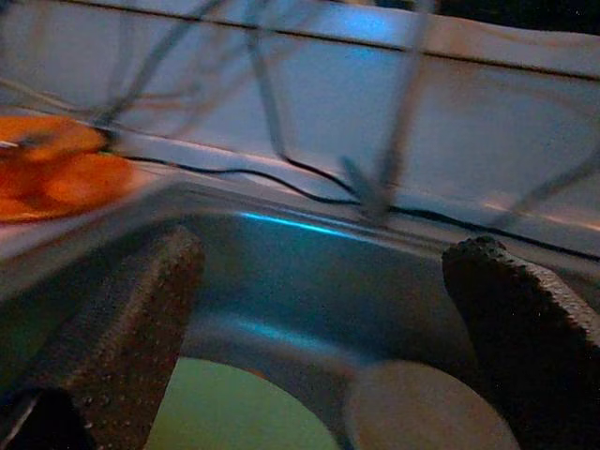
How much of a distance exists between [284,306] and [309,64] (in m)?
0.297

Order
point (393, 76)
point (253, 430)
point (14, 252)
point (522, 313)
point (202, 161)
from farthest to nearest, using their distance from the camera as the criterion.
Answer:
point (202, 161)
point (393, 76)
point (253, 430)
point (14, 252)
point (522, 313)

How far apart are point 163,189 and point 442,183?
1.159 ft

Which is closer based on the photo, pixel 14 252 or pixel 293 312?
pixel 14 252

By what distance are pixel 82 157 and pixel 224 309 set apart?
25.4 centimetres

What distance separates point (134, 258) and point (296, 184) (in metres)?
0.438

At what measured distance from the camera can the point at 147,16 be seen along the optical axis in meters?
0.472

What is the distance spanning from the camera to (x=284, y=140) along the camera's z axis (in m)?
0.502

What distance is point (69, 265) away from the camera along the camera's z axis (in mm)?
316

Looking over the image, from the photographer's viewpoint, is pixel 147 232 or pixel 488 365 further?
pixel 147 232

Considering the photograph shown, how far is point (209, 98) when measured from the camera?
19.88 inches

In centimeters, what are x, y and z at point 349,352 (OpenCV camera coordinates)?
(5.9, 16.1, 45.9)

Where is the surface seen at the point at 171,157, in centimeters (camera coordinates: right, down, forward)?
(-19.0, -9.3, 54.9)

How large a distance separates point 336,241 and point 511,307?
0.363m

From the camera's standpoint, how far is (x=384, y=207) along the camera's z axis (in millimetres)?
433

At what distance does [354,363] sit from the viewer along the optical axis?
0.453 meters

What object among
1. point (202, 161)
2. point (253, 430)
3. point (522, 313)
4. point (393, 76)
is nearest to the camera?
point (522, 313)

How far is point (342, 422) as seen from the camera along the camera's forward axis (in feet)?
1.282

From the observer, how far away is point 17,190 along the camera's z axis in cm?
38.3

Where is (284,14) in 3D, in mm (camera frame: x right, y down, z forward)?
(-18, -232, 422)

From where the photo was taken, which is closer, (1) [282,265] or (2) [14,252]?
(2) [14,252]

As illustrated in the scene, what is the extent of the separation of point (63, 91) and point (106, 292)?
0.621 m

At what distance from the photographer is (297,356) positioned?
0.457 m
